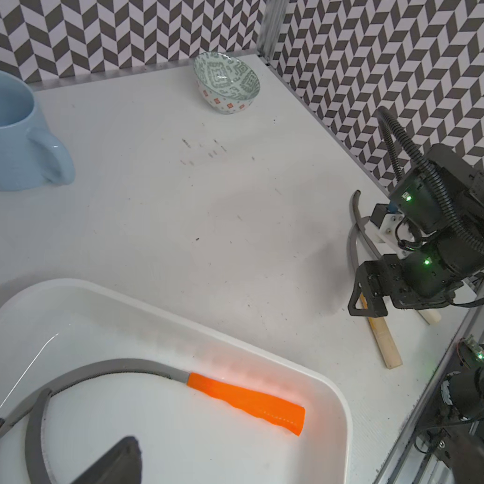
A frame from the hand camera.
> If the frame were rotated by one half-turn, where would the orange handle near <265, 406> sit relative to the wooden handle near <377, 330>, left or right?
Right.
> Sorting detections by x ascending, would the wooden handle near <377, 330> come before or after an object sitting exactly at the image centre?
After.
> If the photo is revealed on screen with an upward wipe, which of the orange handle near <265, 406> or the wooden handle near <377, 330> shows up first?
The orange handle.
